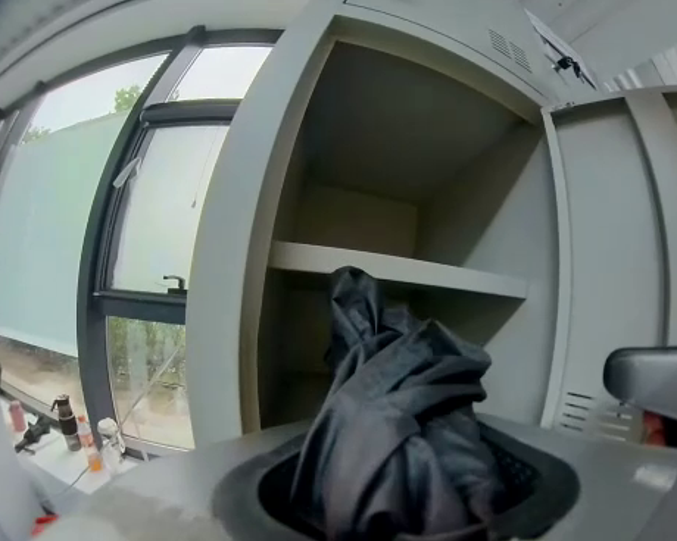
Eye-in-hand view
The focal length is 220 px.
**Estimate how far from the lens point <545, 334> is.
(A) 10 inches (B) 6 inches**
B

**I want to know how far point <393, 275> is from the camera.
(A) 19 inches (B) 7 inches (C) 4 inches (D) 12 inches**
B

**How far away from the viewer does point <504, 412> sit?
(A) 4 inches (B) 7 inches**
B

